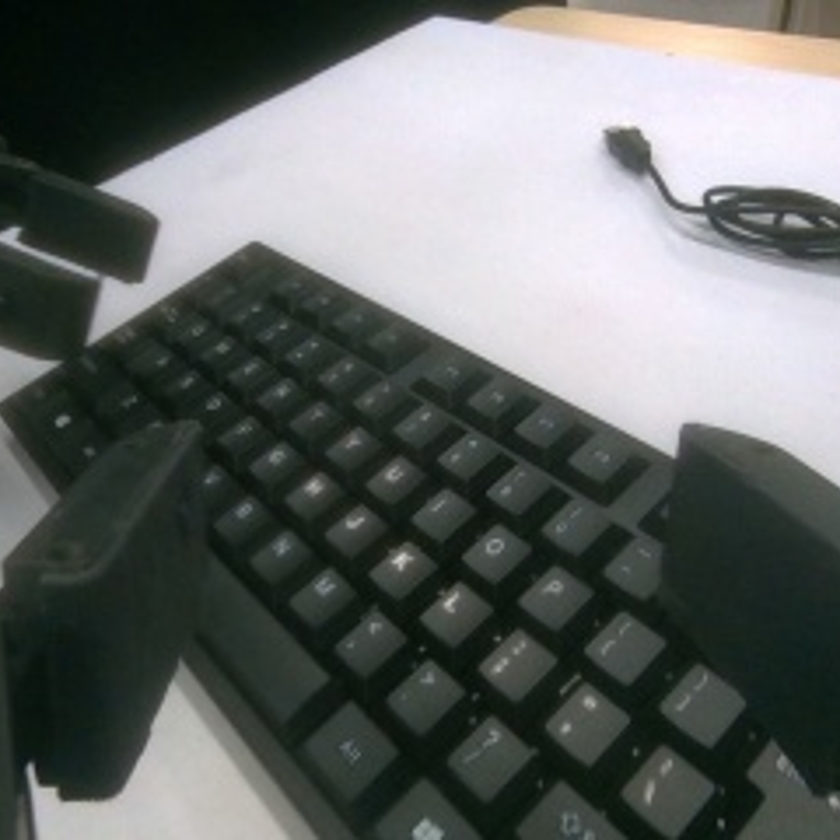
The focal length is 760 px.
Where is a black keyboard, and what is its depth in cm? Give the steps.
Position in the image: (442, 659)
Edges: (263, 762), (664, 456)
Apparent span = √((664 − 263)² + (762 − 456)²) = 504 px
Real span ≈ 12.7 cm
Distance from the camera = focal length × real span ÷ apparent span = 760 × 12.7 ÷ 504 = 19.2 cm
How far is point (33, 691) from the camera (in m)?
0.07
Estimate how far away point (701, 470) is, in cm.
8.9
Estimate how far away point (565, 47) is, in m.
0.47
